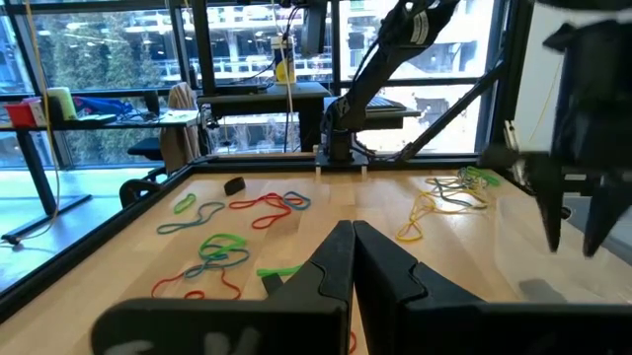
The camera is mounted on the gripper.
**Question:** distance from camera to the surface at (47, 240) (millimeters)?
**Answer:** Approx. 1930 mm

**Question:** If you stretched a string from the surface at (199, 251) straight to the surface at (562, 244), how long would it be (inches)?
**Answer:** Approx. 20 in

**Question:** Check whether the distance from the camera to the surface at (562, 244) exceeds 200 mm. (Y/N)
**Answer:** Y

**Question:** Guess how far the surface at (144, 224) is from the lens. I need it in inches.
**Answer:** Approx. 21 in

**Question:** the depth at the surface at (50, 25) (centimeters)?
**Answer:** Approx. 262 cm

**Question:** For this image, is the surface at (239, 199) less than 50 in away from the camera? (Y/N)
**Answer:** Y

